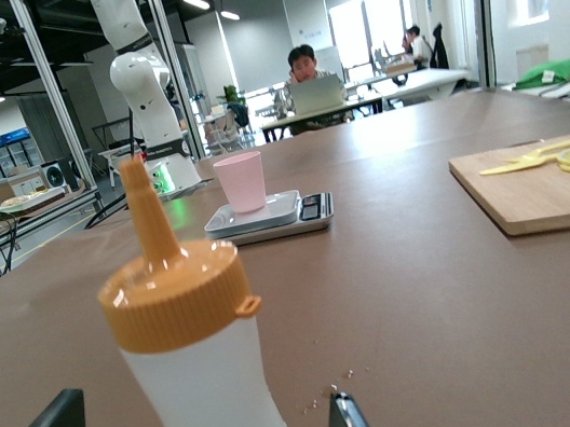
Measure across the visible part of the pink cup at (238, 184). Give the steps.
Actual size ≈ 6.4 cm
Endpoints: (224, 189), (262, 177)
Size in pixels = √((262 − 224)² + (189 − 177)²) = 40 px
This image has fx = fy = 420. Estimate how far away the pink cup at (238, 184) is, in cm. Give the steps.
Depth = focal length × actual size ÷ size in pixels = 420 × 6.4 ÷ 40 = 67.2 cm
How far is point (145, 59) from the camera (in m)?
1.085
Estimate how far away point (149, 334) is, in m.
0.132
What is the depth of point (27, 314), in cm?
61.8
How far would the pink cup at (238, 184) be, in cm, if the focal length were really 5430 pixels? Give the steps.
Depth = focal length × actual size ÷ size in pixels = 5430 × 6.4 ÷ 40 = 868.8 cm
